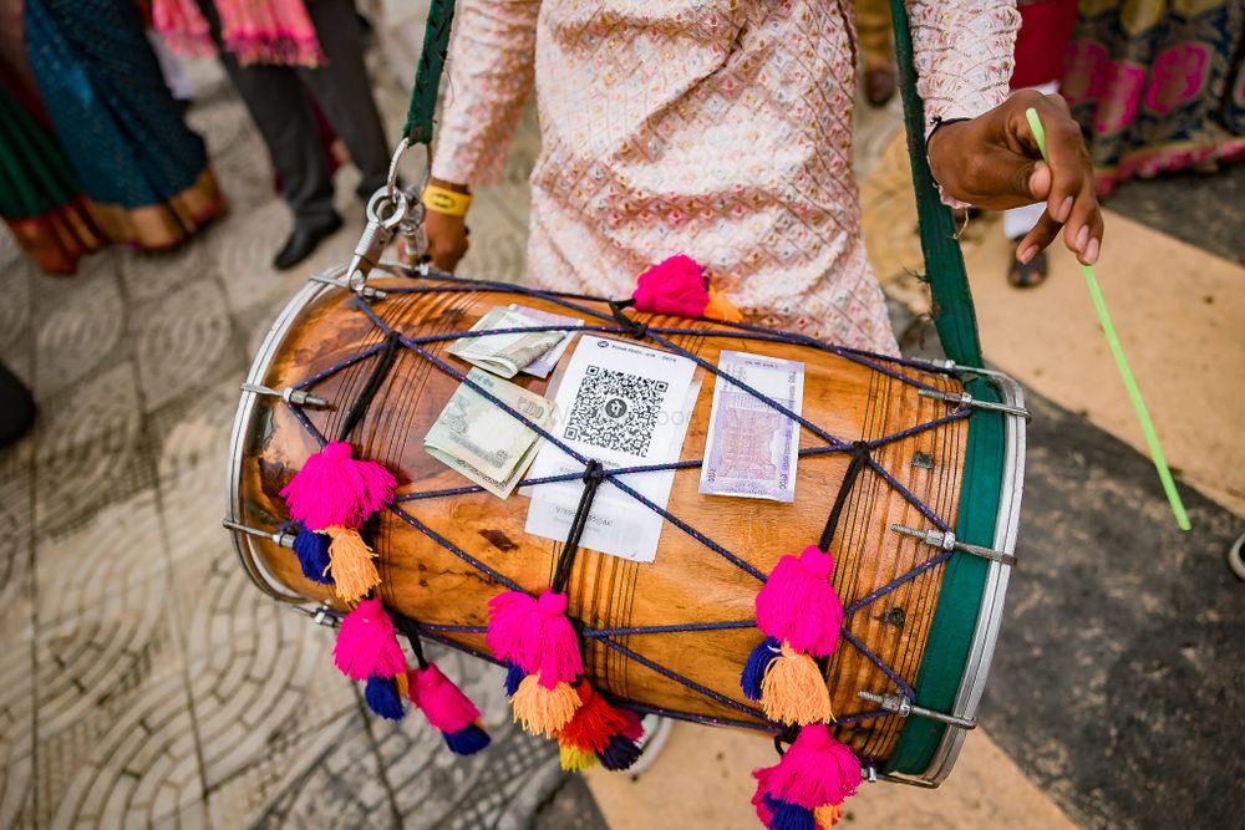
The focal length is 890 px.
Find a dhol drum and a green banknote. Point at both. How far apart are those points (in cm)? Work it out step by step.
Dhol drum: at (706, 556), depth ≈ 64.1 cm
Green banknote: at (488, 432), depth ≈ 67.8 cm
Gap across the image ≈ 18.5 cm
Depth gap = 67.8 − 64.1 = 3.7 cm
Distance = √(gap across the image² + depth gap²) = √(18.5² + 3.7²) = 18.9 cm
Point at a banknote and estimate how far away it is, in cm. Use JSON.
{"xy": [753, 429], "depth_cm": 66.0}
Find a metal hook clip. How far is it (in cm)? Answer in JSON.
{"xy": [955, 544], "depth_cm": 61.7}
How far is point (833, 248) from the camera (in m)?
0.763
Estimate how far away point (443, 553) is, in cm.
69.4
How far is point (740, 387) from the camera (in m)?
0.674
